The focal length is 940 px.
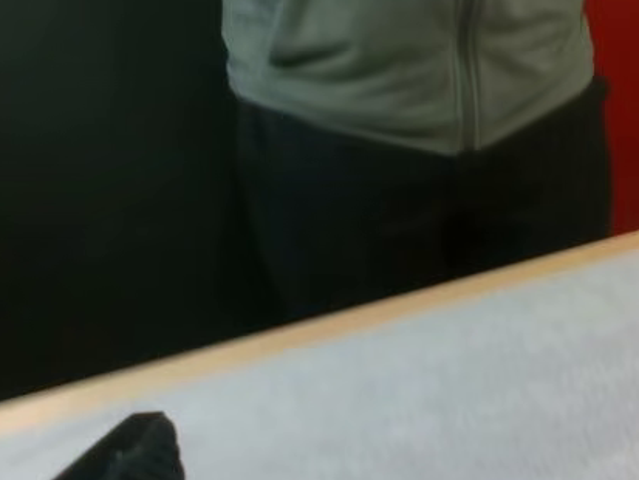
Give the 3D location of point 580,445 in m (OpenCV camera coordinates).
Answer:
(0.162, 0.127, 0.574)

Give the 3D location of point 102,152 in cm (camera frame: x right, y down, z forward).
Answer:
(-19.9, -8.1, 89.6)

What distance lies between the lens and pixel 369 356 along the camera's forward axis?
27.63 inches

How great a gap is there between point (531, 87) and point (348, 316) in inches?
9.97

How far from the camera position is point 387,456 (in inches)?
23.81

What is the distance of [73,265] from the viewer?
927mm

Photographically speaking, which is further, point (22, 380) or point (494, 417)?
point (22, 380)

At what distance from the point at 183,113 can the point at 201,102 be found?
0.79 inches

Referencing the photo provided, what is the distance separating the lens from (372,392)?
665 mm

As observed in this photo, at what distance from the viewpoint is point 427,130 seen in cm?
78.7

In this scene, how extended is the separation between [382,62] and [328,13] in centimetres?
5.7

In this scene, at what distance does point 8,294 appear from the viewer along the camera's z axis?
92.6 cm

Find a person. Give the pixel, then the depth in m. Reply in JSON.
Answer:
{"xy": [413, 8], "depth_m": 0.718}

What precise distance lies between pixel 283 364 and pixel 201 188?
0.26 m

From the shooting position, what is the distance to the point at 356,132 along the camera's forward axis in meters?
0.79

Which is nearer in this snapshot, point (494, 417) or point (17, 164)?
point (494, 417)

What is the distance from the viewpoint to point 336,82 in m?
0.76
